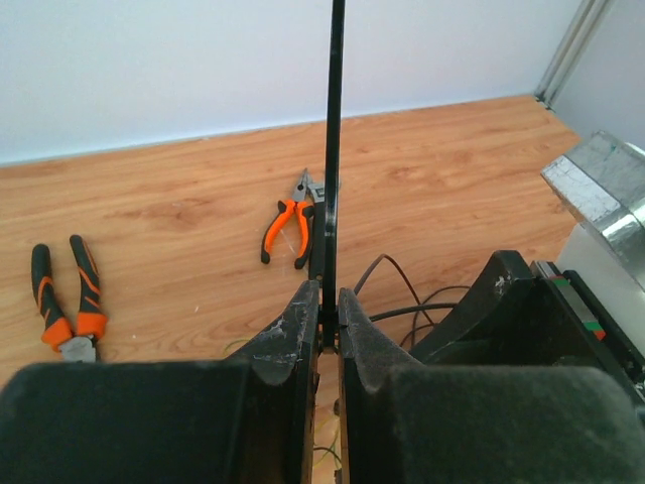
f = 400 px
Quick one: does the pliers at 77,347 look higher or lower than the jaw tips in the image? The pliers at 77,347 is lower in the image.
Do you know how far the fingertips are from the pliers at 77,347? The fingertips are 323 mm from the pliers at 77,347.
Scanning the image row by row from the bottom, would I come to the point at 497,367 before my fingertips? Yes.
